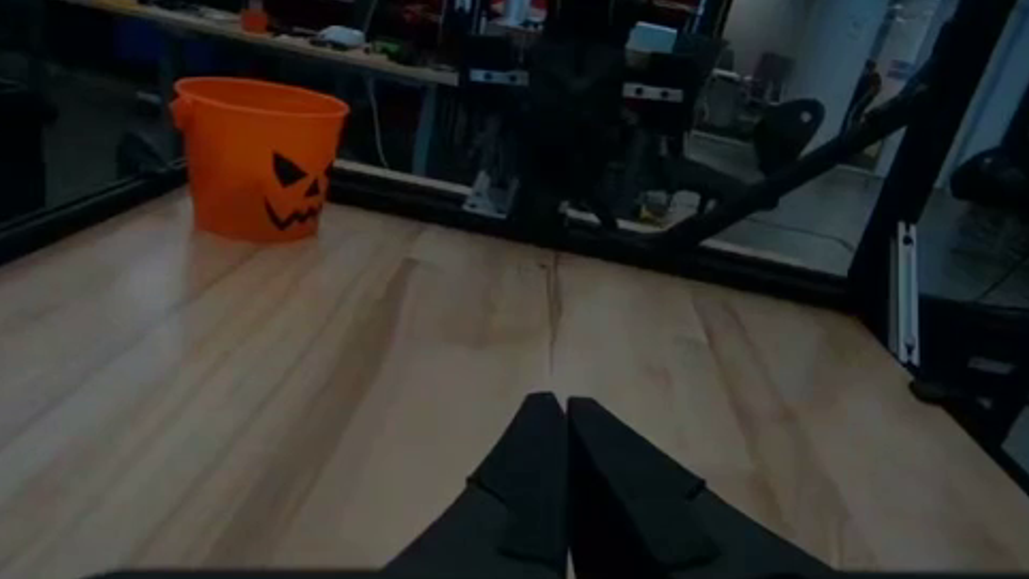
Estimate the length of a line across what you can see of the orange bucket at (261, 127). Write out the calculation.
Actual size: about 11.5 cm
Edges: (187, 147), (327, 175)
Size in the image = sqrt((327 - 187)^2 + (175 - 147)^2) = 143 px
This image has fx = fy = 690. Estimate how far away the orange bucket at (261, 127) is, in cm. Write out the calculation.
Distance from the camera = focal length * actual size / size in the image = 690 * 11.5 / 143 = 55.5 cm
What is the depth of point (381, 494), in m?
0.343
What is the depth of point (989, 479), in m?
0.475
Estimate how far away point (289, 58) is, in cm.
291.9
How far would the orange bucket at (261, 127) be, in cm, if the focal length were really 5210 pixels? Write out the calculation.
Distance from the camera = focal length * actual size / size in the image = 5210 * 11.5 / 143 = 419.0 cm
